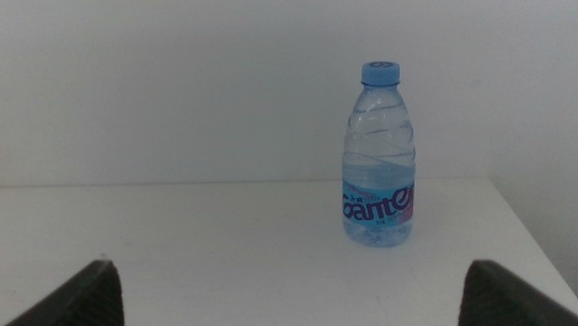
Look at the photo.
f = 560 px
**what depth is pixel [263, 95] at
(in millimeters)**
612 millimeters.

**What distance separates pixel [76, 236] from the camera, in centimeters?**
54.2 centimeters.

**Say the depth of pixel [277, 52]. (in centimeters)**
59.1 centimeters.

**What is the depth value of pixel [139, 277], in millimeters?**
477 millimeters.

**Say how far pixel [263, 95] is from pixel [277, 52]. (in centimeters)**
5.0 centimeters.

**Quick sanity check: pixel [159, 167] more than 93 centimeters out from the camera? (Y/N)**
N.

